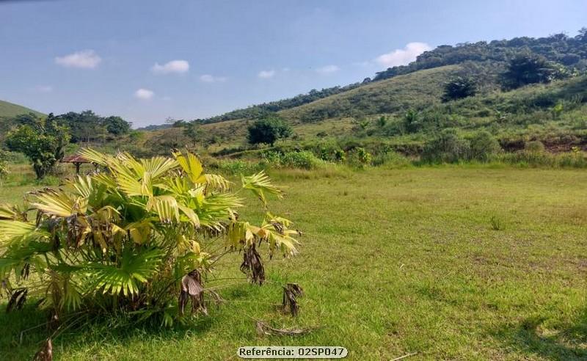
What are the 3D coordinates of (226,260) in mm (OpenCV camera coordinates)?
(-805, 963, 4758)

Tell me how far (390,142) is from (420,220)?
60.6 feet

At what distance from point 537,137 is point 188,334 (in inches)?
880

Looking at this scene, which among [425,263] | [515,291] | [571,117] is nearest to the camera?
[515,291]

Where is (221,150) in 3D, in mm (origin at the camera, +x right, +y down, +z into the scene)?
(-6394, -2629, 35125)

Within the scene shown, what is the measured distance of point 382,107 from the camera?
51.2 m

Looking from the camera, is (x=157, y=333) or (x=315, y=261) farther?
(x=315, y=261)

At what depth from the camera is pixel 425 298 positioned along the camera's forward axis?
10.9ft

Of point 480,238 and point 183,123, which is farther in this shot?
point 183,123

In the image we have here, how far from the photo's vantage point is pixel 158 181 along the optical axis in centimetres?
268

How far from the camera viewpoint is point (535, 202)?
778cm

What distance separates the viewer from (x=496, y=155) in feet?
53.6

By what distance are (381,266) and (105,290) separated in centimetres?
282

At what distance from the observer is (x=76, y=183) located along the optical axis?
267cm

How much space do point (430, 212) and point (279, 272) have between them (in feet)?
13.1

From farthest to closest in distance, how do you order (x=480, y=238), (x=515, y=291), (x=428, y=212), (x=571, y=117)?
1. (x=571, y=117)
2. (x=428, y=212)
3. (x=480, y=238)
4. (x=515, y=291)

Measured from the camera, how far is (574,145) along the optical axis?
61.2 feet

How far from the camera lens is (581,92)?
29.9 m

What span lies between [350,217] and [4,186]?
44.5 ft

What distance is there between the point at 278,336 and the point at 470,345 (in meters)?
1.24

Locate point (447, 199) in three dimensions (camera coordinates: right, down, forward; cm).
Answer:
(329, 40, 849)

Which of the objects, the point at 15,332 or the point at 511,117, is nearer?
the point at 15,332

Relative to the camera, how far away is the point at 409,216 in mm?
6797
